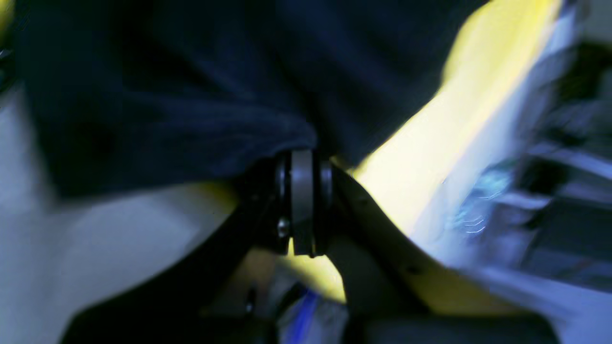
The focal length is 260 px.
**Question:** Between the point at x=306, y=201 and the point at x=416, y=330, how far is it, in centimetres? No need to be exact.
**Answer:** 6

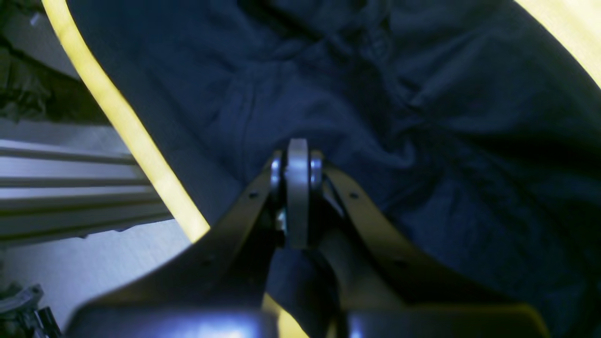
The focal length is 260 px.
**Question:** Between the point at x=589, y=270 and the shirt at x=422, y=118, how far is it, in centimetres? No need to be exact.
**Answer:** 13

